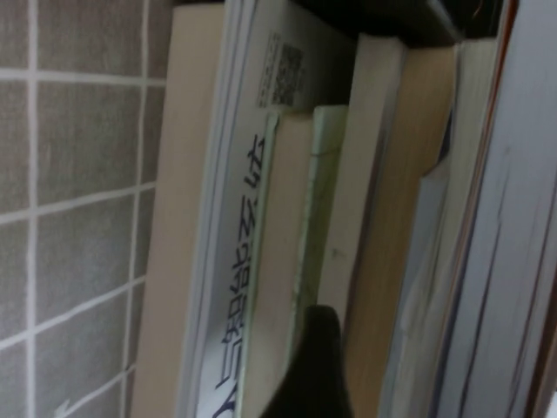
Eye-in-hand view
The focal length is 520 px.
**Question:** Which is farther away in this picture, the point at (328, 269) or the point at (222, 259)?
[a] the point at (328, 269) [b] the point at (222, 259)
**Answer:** [a] the point at (328, 269)

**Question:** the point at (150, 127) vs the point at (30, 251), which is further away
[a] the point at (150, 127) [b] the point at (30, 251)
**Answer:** [a] the point at (150, 127)

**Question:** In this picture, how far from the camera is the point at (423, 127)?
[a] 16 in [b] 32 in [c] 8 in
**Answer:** [c] 8 in

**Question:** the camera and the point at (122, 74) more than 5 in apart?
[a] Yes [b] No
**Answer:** [a] Yes

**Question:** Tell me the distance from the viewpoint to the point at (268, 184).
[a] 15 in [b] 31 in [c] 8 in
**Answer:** [c] 8 in

